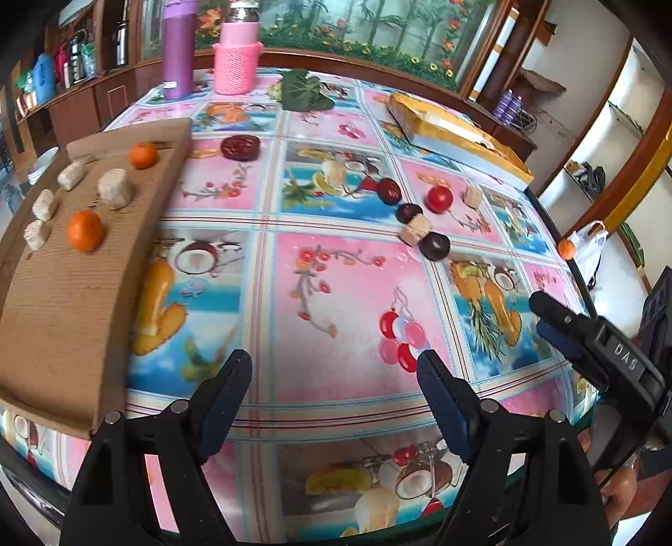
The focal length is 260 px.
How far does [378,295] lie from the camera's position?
18.6 cm

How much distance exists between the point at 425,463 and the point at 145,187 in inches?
12.55

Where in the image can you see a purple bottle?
[178, 49]

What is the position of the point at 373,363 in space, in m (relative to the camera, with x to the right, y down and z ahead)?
(0.025, 0.051, 0.157)

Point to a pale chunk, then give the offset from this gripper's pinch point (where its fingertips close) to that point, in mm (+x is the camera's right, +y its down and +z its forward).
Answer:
(416,229), offset (68, -79, 75)

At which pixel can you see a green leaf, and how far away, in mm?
(301, 90), 322 mm

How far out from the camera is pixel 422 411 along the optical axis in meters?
0.144

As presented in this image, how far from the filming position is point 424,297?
0.641ft

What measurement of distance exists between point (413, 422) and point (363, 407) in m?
0.035

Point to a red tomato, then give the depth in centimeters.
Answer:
(439,199), 24.7 centimeters

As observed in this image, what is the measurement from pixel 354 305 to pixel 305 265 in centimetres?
4.6

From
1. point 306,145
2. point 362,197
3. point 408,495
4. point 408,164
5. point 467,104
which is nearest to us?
point 408,495

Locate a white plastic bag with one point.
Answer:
[590,248]

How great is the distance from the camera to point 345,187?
0.247 m

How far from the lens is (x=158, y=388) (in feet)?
0.379

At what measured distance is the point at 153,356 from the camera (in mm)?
124

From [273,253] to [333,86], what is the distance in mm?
464

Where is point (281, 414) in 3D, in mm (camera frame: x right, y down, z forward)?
(-29, 73, 128)

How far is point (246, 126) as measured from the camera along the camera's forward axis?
27.9cm

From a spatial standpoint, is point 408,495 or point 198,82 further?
point 198,82

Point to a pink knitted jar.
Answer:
(236,54)

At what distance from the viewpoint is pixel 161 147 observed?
0.221 metres

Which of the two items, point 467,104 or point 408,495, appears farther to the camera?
point 467,104
